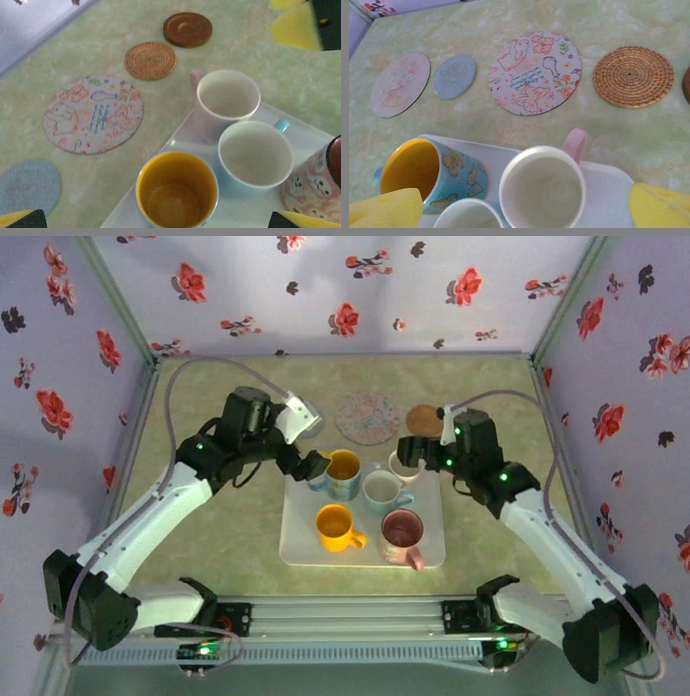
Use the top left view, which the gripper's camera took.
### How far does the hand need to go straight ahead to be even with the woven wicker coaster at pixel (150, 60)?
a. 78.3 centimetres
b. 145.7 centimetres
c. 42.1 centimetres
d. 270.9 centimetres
c

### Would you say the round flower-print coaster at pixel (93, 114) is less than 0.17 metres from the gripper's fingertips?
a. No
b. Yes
a

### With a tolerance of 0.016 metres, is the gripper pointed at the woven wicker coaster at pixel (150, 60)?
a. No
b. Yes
a

